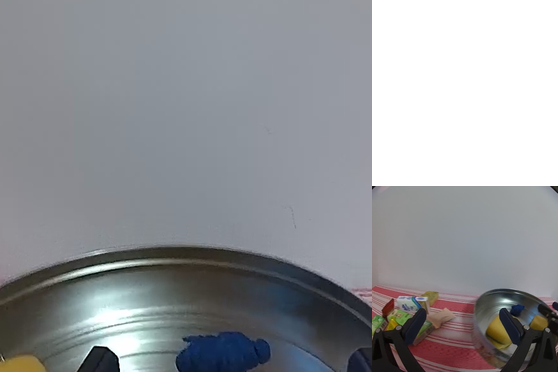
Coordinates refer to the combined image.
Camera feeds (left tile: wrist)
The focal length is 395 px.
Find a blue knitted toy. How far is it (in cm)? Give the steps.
Pixel: (225, 359)
Opposite edges: (175, 364), (270, 352)
Apparent size = sqrt((270 - 175)^2 + (364 - 352)^2) = 96 px
Physical size ≈ 5.8 cm
Depth = focal length * physical size / apparent size = 395 * 5.8 / 96 = 23.9 cm
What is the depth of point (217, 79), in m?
0.28
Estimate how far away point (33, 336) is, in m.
0.24
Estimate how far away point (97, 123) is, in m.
0.29
